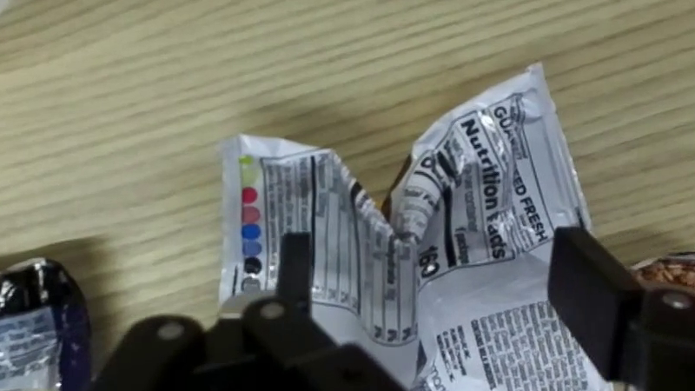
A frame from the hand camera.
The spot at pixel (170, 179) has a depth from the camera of 20.4 cm.
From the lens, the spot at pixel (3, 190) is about 19.9 cm away.
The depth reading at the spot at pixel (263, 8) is 20.0 cm.
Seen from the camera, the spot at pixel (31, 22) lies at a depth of 19.3 cm.
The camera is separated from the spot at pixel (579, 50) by 21.2 cm.
